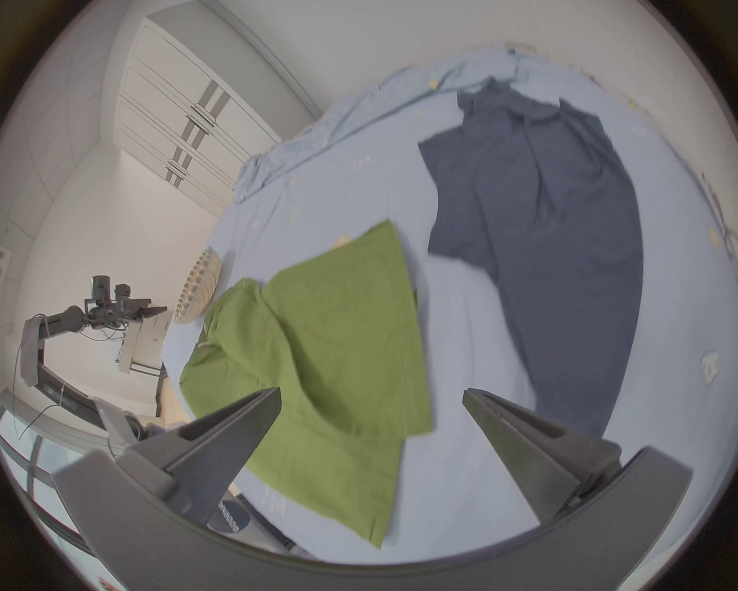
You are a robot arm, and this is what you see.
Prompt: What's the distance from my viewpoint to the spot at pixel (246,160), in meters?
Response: 1.210 meters

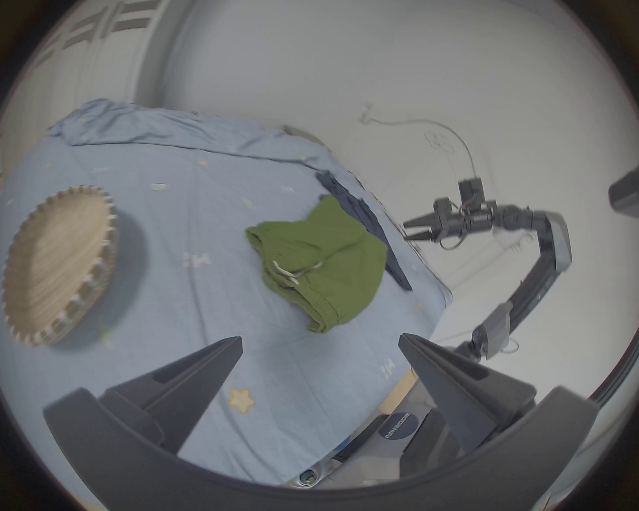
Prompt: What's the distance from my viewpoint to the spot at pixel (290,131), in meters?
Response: 1.314 meters

